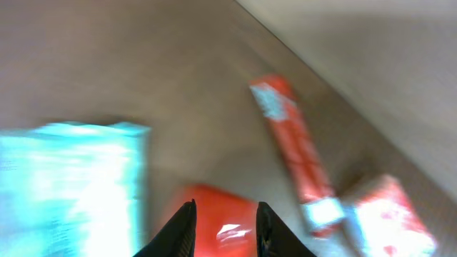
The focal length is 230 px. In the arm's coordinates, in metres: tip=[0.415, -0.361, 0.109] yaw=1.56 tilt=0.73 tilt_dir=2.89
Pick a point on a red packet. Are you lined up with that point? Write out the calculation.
Red packet: pixel (270, 88)
Where the gripper would land if lowered straight down: (199, 202)
Offset right in the image ≈ 0.069 m
Offset up in the image ≈ 0.112 m
Image right, in the arm's axes = (cos(yaw), sin(yaw)) = (cos(1.56), sin(1.56)) = (0.011, 1.000)
Image up, in the arm's axes = (-sin(yaw), cos(yaw)) = (-1.000, 0.011)
Move = offset right * image right + offset up * image up = 0.069 * (0.011, 1.000) + 0.112 * (-1.000, 0.011) = (-0.111, 0.070) m
New position = tip + move = (0.415, -0.361) + (-0.111, 0.070) = (0.304, -0.291) m
Distance to move = sqrt((-0.111)^2 + 0.070^2) = 0.131 m
Lined up (within 0.02 m)? 0.131 >= 0.02, so no
